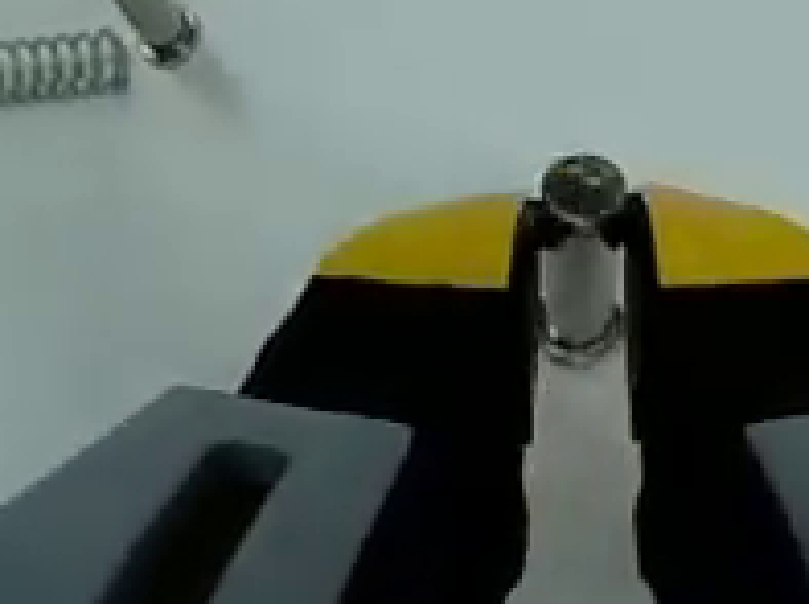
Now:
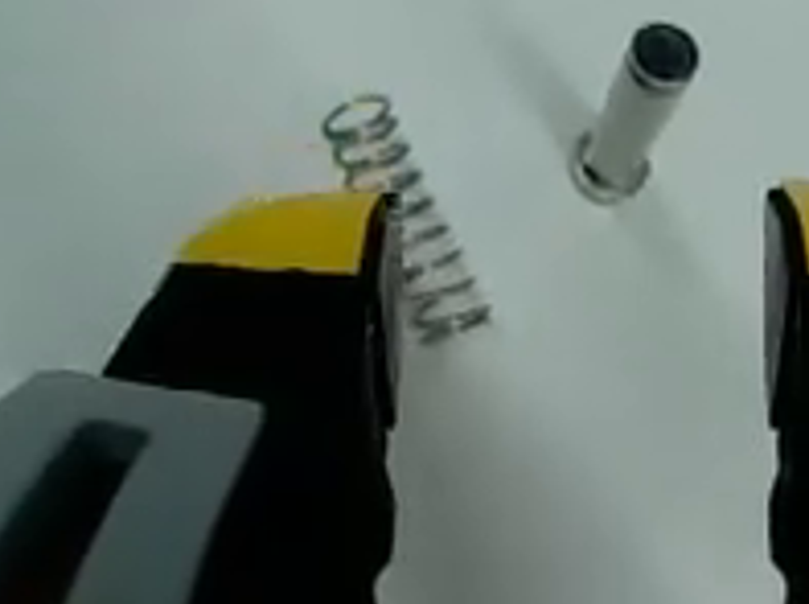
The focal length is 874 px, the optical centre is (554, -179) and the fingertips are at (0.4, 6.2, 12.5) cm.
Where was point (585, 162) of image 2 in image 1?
[552, 333]
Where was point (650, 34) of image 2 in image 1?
[563, 173]
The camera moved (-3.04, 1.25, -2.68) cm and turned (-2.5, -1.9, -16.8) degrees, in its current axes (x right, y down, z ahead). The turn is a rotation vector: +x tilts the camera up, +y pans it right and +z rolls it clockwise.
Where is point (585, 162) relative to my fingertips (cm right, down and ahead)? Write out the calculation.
Same point in image 1: (552, 333)
Lens distortion: too large to triangulate
Depth by eye ≈ 17.2 cm
Right of the camera ≈ 0.6 cm
Down from the camera ≈ 7.1 cm
Offset = (right, down, depth) − fingertips = (0.6, 7.1, 17.2) − (0.4, 6.2, 12.5) = (0.2, 0.9, 4.7) cm
Between the fingers? no
